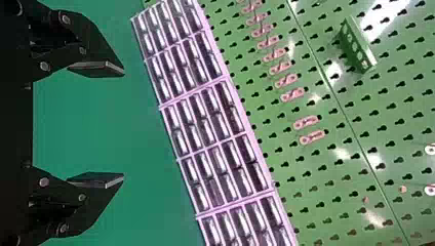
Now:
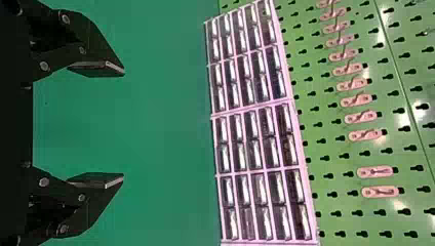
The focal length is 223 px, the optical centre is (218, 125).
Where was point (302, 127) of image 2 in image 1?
[242, 100]
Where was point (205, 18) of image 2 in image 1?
[131, 15]
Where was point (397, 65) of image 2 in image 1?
[304, 32]
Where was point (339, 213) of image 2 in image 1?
[286, 163]
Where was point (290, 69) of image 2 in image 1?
[221, 50]
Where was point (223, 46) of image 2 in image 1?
[154, 40]
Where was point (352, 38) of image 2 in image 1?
[266, 15]
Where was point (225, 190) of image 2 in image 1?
[188, 170]
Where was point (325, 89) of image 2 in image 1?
[254, 63]
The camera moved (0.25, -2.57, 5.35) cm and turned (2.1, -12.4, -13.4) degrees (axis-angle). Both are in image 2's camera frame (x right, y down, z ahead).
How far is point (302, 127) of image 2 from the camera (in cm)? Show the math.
In image 1: (242, 100)
Lens distortion: small
With the camera's turn undone = (242, 100) rotated by (-2.1, 12.4, 13.4) degrees = (297, 119)
Shift in y = 119 - 127 = -8 px, too small to triangulate
Depth ≈ 68.0 cm
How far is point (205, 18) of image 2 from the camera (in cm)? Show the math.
In image 1: (131, 15)
Lens distortion: small
With the camera's turn undone = (131, 15) rotated by (-2.1, 12.4, 13.4) degrees = (208, 19)
Shift in x = 208 - 205 = 3 px, too small to triangulate
Depth ≈ 74.6 cm
